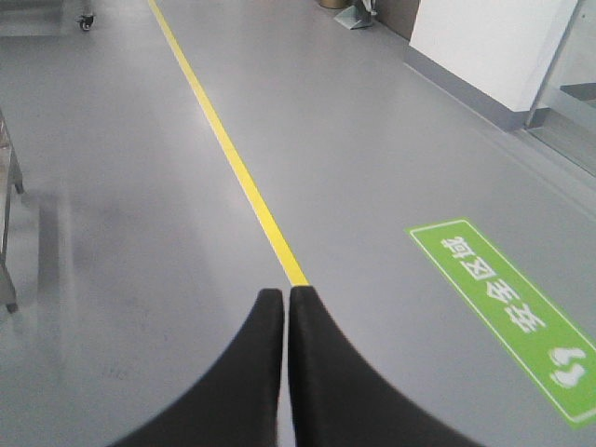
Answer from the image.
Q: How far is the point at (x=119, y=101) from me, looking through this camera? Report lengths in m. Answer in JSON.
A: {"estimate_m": 2.27}
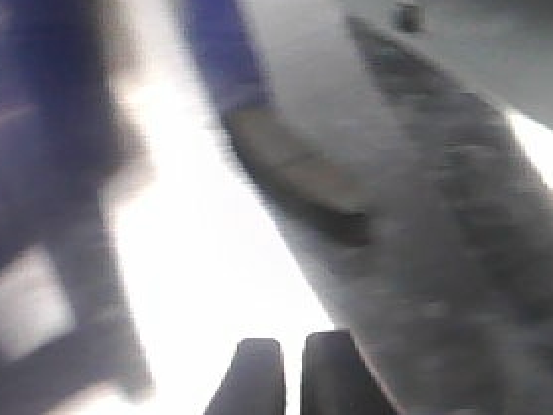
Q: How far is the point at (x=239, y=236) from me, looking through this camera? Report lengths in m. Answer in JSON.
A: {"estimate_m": 0.48}
